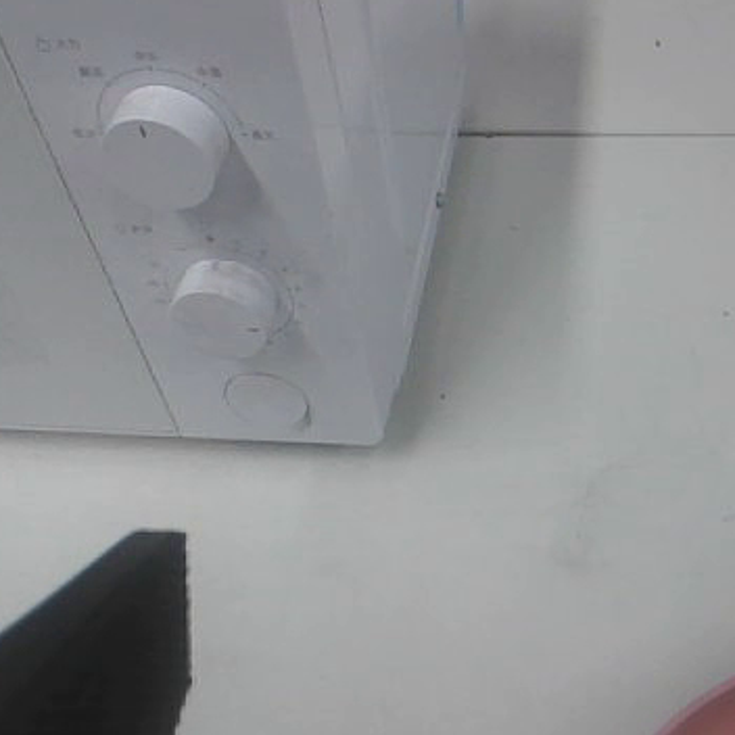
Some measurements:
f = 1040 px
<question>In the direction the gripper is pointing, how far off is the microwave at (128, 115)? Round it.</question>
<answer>0.23 meters.</answer>
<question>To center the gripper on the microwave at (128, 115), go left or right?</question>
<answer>Left.</answer>
